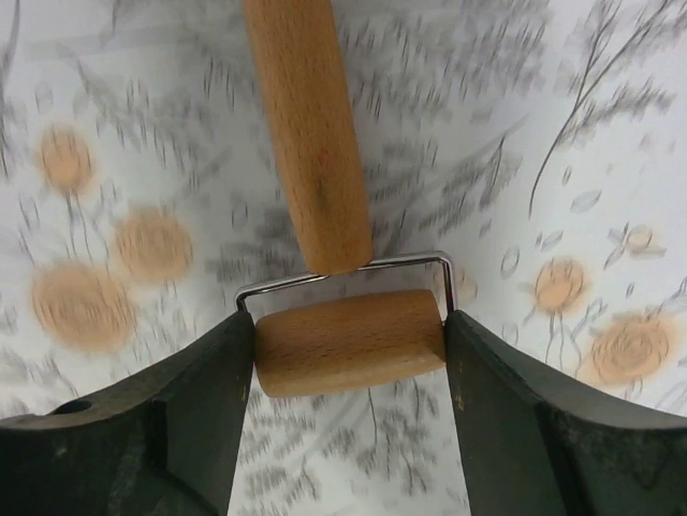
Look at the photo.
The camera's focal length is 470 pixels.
Depth-wise, of the surface at column 437, row 200 and the surface at column 565, row 381, the nearer is the surface at column 565, row 381.
The distance between the lens and the surface at column 515, row 381 is 8.9 centimetres.
The distance from the camera to the surface at column 417, row 41 is 13.5 centimetres.
The camera's distance to the surface at column 432, row 203 comes out to 15.2 centimetres.
